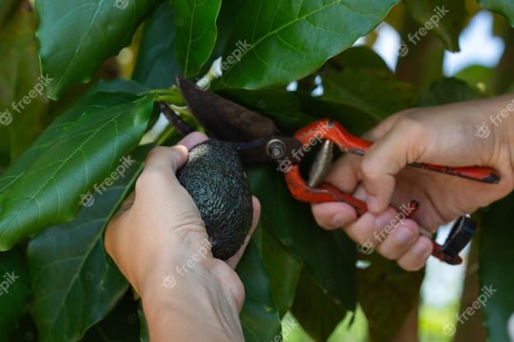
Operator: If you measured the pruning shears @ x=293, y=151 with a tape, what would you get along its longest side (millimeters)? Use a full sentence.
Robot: Measured along its longest side, the pruning shears @ x=293, y=151 is about 216 millimeters.
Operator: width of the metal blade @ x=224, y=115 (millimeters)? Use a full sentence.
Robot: The width of the metal blade @ x=224, y=115 is 25 millimeters.
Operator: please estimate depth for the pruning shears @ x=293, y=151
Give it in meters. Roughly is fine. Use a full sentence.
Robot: Relative to the camera, the pruning shears @ x=293, y=151 sits at a depth of 0.78 meters.
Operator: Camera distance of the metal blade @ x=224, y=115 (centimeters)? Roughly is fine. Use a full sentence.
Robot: In this image, the depth of the metal blade @ x=224, y=115 is roughly 76 centimeters.
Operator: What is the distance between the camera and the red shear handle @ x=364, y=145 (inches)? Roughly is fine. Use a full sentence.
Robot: Looking through the camera, the red shear handle @ x=364, y=145 is about 31 inches away.
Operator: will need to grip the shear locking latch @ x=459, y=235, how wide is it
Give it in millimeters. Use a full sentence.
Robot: Edge to edge, the shear locking latch @ x=459, y=235 spans 14 millimeters.
